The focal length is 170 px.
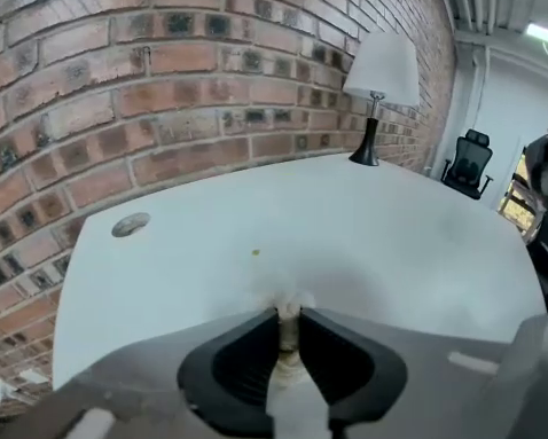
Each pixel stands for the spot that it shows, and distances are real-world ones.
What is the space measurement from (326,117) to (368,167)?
0.192 meters

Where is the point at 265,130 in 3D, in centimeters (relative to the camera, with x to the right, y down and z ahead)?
(-2.1, -20.2, 36.8)

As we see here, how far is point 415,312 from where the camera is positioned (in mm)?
112

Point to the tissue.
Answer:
[287, 338]

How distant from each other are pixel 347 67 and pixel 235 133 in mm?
417

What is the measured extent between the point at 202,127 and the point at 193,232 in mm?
210

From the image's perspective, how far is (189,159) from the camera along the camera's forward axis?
306mm

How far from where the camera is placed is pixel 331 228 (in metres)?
0.207

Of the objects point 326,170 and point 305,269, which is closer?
point 305,269

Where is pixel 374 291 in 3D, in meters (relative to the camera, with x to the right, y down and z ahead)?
(0.089, 0.064, 0.133)

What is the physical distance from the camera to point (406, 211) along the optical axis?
248mm

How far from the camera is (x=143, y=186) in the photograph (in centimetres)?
27.5

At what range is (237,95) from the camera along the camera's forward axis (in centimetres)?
29.6

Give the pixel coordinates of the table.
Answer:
(369, 232)

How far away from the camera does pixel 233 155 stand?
35.5 centimetres

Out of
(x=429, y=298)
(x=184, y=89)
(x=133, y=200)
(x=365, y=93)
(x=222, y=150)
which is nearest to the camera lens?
(x=429, y=298)

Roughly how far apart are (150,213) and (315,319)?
26.0 centimetres

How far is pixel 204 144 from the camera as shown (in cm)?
30.9

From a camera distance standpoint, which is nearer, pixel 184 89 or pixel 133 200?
pixel 184 89
